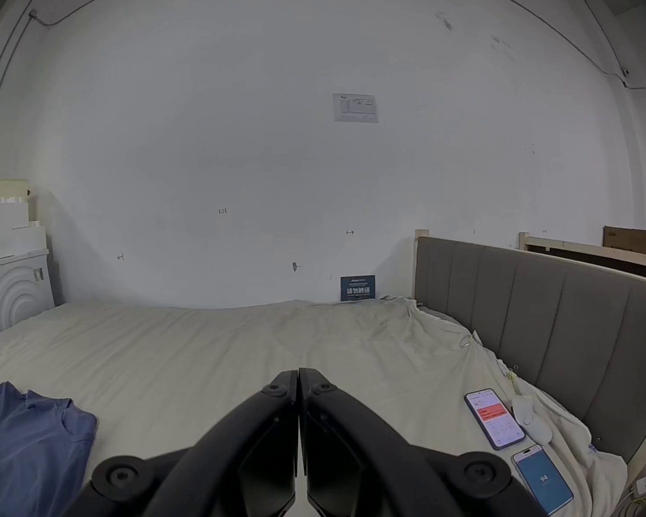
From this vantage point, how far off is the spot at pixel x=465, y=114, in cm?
roughly 117.3 centimetres
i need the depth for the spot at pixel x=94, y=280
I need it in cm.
roughly 108.3 centimetres
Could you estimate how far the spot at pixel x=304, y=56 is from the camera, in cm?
roughly 104.8 centimetres
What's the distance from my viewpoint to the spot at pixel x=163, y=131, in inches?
roughly 40.5 inches
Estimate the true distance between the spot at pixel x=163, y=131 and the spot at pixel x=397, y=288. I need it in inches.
roughly 58.4 inches
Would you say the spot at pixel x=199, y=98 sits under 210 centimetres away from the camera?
yep
